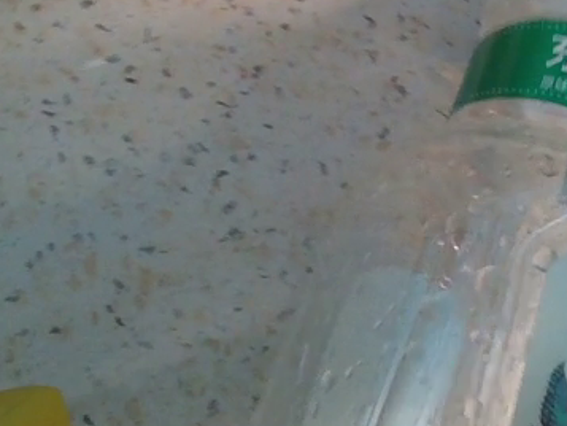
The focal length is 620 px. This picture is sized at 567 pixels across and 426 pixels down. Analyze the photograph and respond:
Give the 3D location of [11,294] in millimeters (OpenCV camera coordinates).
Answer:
(-55, 17, 135)

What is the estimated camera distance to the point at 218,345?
137 millimetres

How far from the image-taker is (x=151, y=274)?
139 mm

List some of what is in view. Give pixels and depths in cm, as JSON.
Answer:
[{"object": "green-banded bottle", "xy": [523, 339], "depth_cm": 8.3}]

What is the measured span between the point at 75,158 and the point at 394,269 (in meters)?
0.087

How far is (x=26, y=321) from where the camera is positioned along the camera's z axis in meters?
0.134

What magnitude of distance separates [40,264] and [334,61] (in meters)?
0.083

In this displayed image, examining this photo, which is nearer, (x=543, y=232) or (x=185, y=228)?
(x=543, y=232)

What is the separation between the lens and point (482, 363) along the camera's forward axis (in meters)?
0.080

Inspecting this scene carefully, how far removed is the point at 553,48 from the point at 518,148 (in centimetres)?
2.5

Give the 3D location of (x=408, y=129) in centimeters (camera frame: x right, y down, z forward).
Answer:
(3.2, -2.1, 15.4)

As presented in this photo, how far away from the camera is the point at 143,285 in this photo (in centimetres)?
13.8

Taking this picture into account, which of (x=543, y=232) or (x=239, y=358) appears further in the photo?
(x=239, y=358)

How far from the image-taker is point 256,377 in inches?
5.34

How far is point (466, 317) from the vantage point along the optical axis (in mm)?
82

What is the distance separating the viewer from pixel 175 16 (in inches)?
6.10
